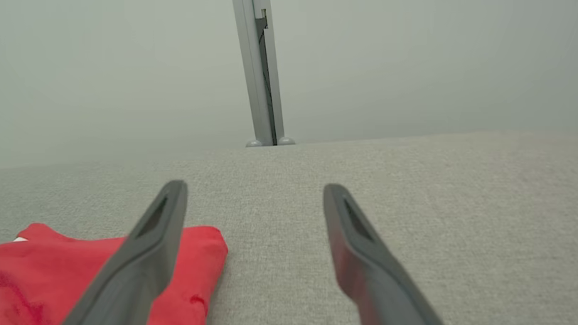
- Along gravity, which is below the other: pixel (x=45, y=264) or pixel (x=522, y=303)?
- Pixel (x=522, y=303).
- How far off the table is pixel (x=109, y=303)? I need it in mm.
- 138 mm.
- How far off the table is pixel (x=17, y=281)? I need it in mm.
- 36 mm.
